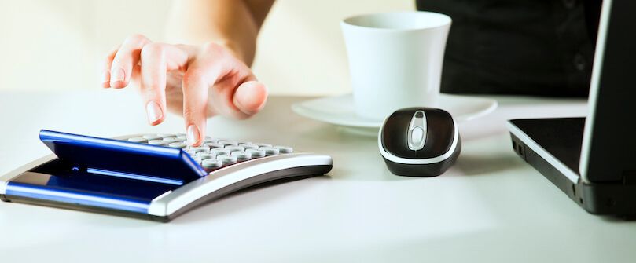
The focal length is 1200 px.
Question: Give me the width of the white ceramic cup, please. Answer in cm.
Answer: 8.5 cm

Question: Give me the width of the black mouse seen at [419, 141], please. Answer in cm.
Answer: 5.4 cm

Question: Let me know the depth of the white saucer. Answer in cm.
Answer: 88.8 cm

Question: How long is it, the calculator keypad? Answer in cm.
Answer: 11.0 cm

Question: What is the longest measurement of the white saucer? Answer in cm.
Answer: 15.7 cm

